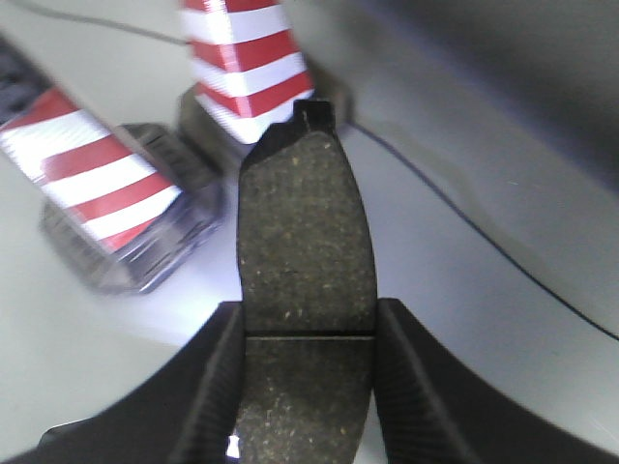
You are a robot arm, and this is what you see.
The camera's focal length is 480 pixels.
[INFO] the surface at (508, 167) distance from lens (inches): 44
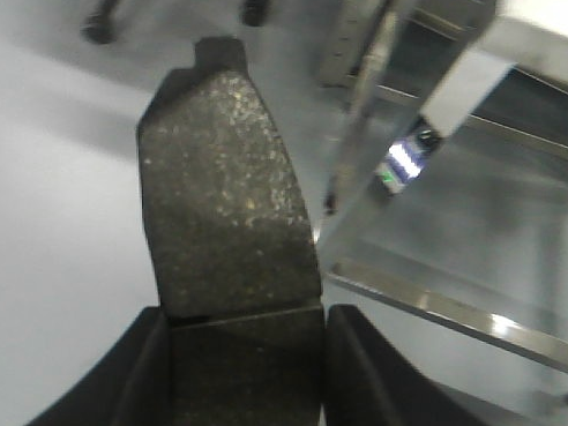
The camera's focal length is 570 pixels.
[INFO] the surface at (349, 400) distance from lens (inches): 4
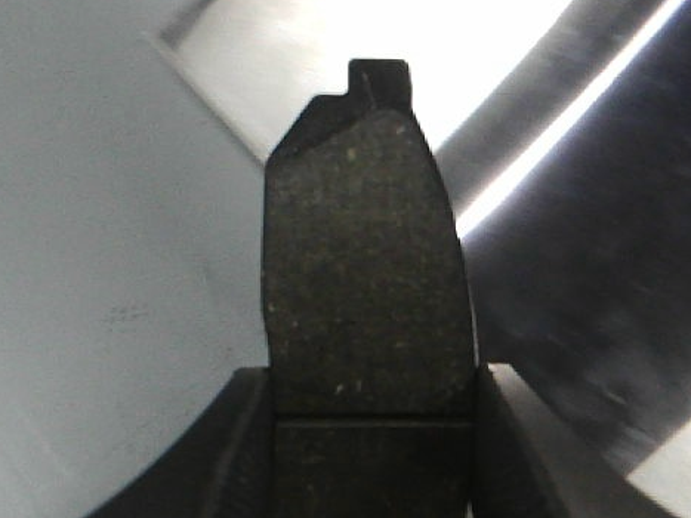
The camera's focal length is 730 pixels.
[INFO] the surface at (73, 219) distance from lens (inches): 41
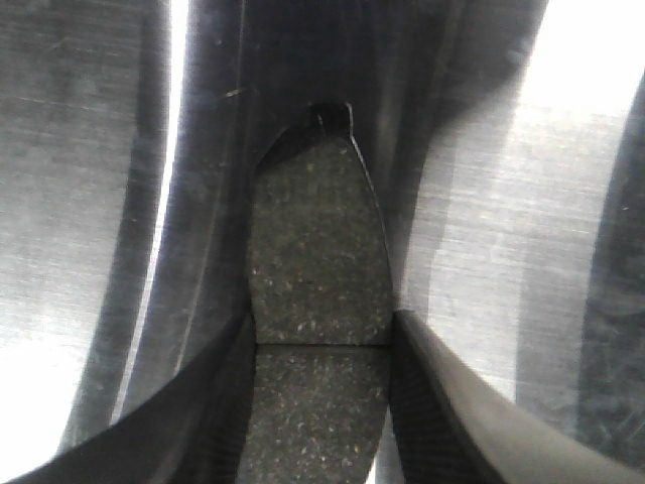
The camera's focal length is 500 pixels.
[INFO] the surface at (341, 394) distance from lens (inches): 5
